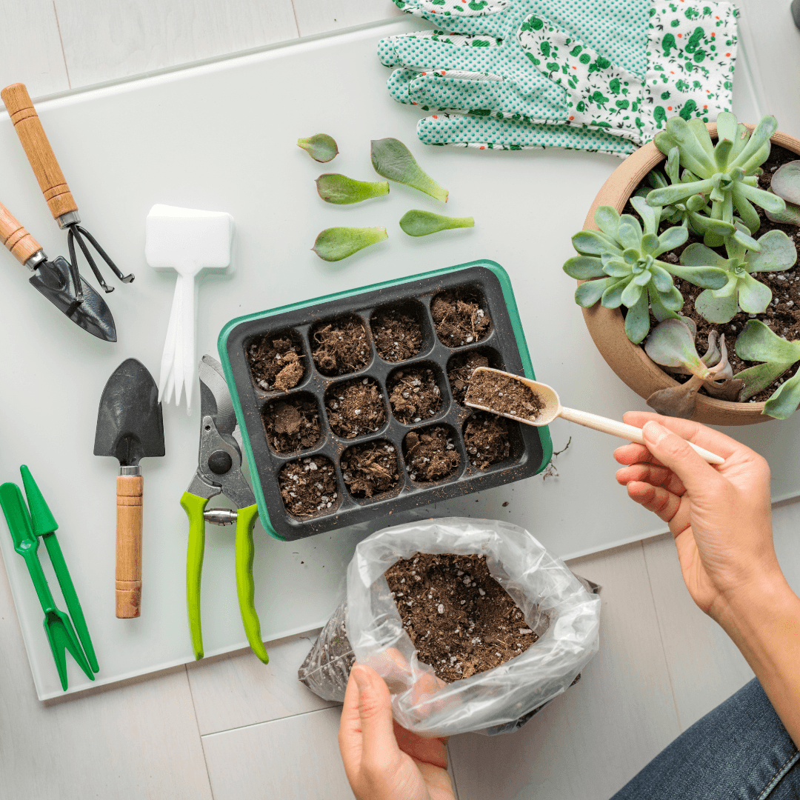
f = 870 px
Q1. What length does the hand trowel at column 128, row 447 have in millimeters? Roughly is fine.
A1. 175 mm

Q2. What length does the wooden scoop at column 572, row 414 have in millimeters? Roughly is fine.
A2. 162 mm

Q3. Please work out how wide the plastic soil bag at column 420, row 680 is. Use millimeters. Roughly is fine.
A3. 178 mm

